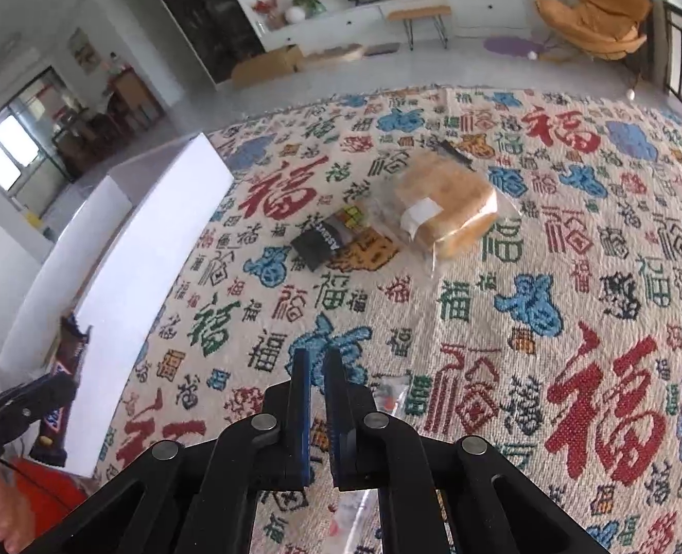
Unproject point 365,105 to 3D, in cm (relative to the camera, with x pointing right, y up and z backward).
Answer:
(4.6, 28.8, -48.1)

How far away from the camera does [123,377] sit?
0.299 meters

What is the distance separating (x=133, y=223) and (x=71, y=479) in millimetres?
351

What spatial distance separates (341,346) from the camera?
0.256 metres

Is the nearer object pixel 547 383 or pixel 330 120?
pixel 547 383

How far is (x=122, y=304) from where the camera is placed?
0.986ft

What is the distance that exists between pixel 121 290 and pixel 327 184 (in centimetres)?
27.8

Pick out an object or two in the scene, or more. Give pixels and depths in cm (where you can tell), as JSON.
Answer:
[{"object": "clear packet", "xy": [388, 391]}, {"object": "bread bag", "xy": [448, 208], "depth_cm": 23.9}, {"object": "dark packet", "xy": [321, 242], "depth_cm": 30.9}, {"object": "white box", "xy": [149, 255], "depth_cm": 33.0}]

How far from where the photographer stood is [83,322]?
9.97 inches

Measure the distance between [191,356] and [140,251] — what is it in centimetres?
13.9

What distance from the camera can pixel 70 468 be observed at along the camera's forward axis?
8.26 inches

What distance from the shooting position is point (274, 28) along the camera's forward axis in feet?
7.428

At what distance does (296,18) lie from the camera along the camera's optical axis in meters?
2.141

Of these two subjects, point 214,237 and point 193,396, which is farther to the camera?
point 214,237

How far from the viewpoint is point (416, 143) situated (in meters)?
0.378

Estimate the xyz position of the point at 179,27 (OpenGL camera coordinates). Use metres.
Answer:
(-1.599, 2.637, -2.235)

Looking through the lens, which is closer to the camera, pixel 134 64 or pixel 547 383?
pixel 547 383

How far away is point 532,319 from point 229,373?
26.3 centimetres
